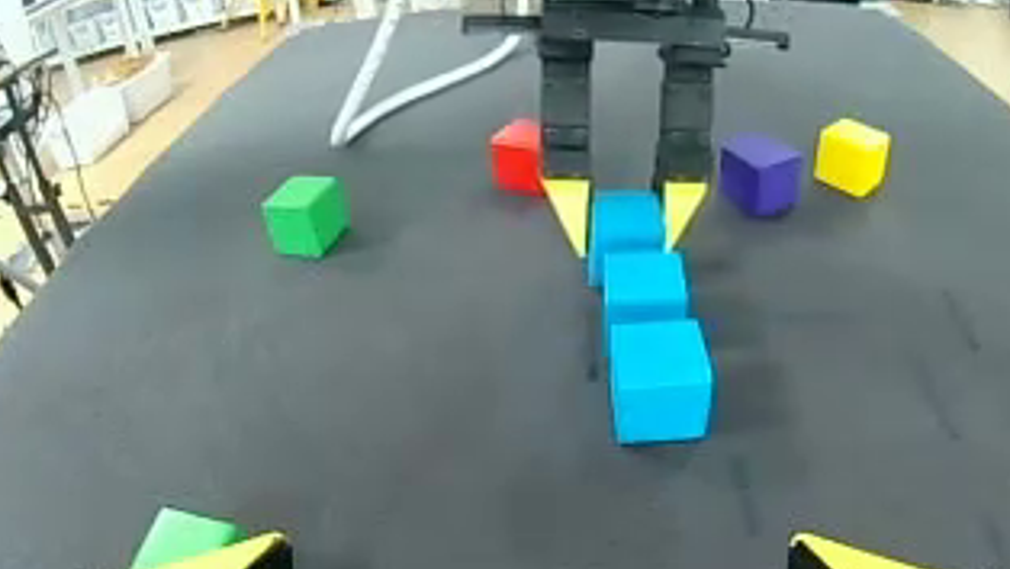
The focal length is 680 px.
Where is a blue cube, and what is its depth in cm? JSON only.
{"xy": [661, 377], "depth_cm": 21.1}
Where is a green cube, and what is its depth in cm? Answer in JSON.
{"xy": [303, 216], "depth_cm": 31.3}
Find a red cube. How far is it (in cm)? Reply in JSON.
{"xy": [519, 146], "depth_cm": 34.7}
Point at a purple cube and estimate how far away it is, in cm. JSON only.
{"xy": [760, 171], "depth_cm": 31.7}
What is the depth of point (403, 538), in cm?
20.1
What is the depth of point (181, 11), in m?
3.92
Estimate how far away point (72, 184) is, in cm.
225.3
